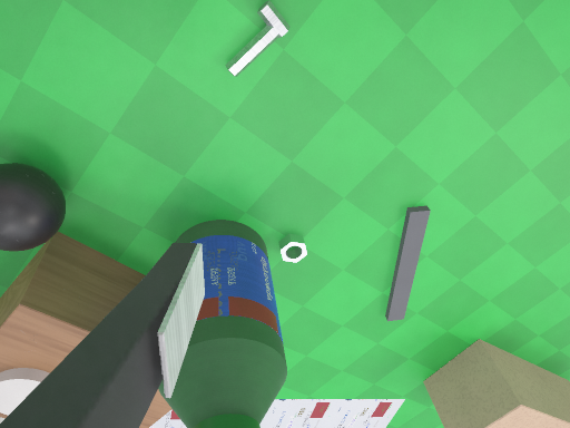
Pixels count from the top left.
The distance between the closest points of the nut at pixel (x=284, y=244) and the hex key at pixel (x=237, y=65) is 10.5 cm.
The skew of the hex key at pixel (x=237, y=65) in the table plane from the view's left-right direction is 40 degrees.
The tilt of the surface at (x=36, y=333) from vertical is 90 degrees.
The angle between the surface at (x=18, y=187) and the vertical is 26 degrees.
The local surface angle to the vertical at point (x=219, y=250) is 0 degrees.
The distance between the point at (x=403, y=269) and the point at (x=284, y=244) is 9.1 cm.
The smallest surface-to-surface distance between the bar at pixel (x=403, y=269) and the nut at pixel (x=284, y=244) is 6.6 cm.
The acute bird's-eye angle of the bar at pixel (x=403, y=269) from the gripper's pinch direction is 89 degrees.
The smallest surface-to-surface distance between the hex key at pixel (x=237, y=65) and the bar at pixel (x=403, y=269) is 13.5 cm.
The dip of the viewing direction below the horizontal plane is 53 degrees.
